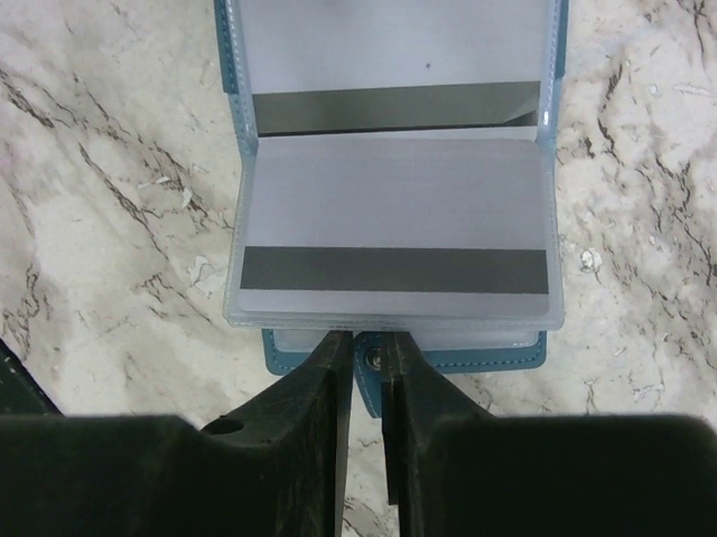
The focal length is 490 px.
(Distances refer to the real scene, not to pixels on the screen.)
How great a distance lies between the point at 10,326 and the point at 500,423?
21.9 centimetres

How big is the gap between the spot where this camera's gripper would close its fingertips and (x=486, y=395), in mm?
65

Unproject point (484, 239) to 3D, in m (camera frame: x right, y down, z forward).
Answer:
(0.036, -0.008, 0.136)

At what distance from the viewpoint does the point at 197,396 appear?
0.20 m

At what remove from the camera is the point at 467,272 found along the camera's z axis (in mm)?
135

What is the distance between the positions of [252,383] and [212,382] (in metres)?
0.02

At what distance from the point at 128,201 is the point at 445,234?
0.373 feet

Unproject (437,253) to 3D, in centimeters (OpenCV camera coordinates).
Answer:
(2.3, -0.4, 13.7)

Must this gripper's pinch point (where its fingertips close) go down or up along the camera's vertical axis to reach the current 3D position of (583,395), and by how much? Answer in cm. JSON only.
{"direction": "down", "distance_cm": 2.9}

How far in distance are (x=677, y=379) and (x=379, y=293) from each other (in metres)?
0.12

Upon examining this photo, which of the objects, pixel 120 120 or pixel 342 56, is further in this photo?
pixel 120 120

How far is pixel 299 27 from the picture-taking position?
140 millimetres

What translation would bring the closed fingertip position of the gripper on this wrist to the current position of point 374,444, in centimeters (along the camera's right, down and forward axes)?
(0.3, 5.2, 4.7)

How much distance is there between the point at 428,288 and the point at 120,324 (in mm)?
125

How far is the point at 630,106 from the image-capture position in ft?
0.49

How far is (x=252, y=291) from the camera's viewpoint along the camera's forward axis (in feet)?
0.47

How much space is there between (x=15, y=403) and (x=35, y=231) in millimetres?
78

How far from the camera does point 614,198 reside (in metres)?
0.16

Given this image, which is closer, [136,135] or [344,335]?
[344,335]

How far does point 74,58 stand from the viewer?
16.4cm

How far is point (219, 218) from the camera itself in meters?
0.17

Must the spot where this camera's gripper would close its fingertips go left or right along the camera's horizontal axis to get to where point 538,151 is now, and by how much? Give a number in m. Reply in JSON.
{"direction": "right", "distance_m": 0.050}

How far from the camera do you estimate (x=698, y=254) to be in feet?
0.52

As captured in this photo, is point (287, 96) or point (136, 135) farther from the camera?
point (136, 135)

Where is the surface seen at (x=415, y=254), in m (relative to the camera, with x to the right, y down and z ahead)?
(0.016, -0.004, 0.138)
